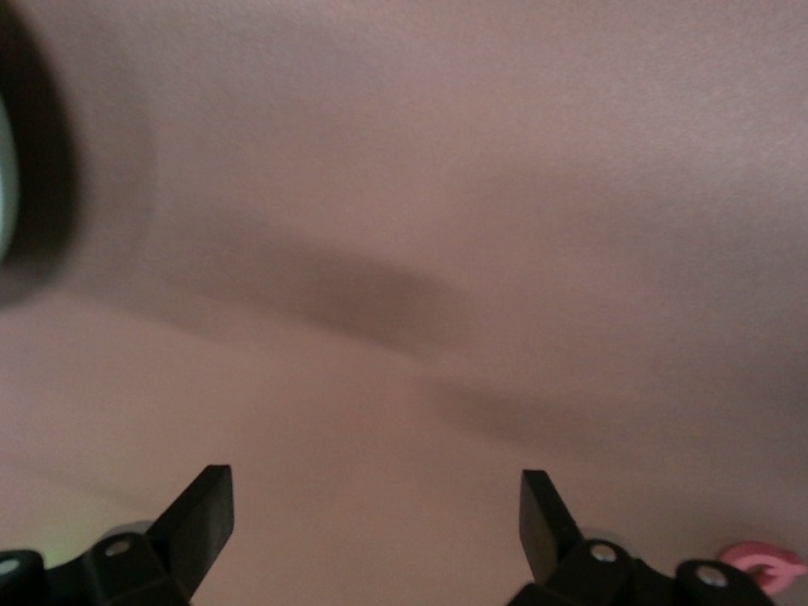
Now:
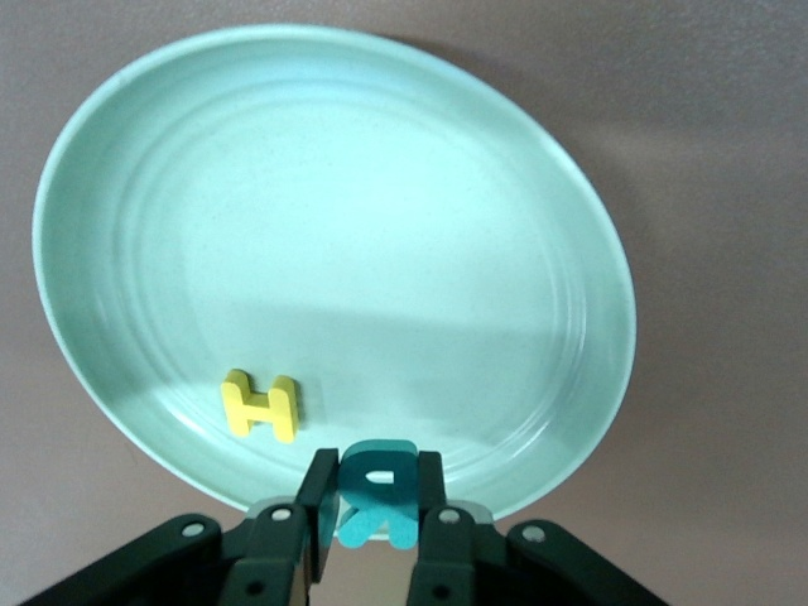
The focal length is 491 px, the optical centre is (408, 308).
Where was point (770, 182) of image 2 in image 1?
[143, 67]
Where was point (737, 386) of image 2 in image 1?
[169, 250]
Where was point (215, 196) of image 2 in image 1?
out of view
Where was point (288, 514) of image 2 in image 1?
on the gripper
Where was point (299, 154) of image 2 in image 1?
out of view
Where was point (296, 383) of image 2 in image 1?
out of view
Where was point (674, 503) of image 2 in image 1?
[155, 364]
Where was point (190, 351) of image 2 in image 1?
out of view
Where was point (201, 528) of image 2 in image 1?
on the gripper
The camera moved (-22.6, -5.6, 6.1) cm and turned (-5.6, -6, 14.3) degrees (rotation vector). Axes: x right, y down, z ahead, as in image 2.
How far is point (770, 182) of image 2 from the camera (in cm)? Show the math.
Match in image 1: (143, 67)
Lens distortion: small
With the camera's turn undone = (143, 67) rotated by (5.6, 6, -14.3) degrees = (140, 88)
Parallax in x = 140 - 770 = -630 px
Pixels from centre = 140 - 408 = -268 px
Depth = (focal length * move right - pixels from centre * move ahead) / parallax = (491 * (-22.6) - (-268) * 6.1) / (-630) = (-11096.6 - (-1634.8)) / (-630) = -9461.8 / (-630) = 15.0 cm
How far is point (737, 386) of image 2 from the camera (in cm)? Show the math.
Match in image 1: (169, 250)
Lens distortion: small
With the camera's turn undone = (169, 250) rotated by (5.6, 6, -14.3) degrees = (215, 258)
Parallax in x = 215 - 737 = -522 px
Pixels from centre = 215 - 408 = -193 px
Depth = (focal length * move right - pixels from centre * move ahead) / parallax = (491 * (-22.6) - (-193) * 6.1) / (-522) = (-11096.6 - (-1177.3)) / (-522) = -9919.3 / (-522) = 19.0 cm
